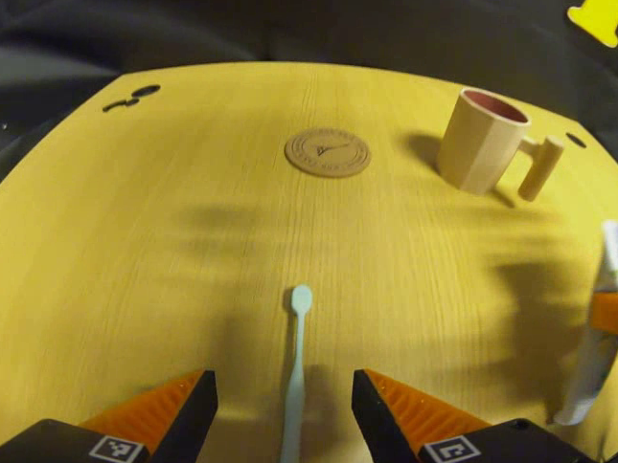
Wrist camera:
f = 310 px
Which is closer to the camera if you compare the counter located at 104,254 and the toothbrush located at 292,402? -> The toothbrush
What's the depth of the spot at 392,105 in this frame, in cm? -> 44.2 centimeters
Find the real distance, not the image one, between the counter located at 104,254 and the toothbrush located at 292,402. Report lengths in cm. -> 20.2 centimeters
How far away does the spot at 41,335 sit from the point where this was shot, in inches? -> 6.3 inches
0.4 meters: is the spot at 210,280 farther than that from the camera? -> No
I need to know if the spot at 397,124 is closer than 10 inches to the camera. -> No
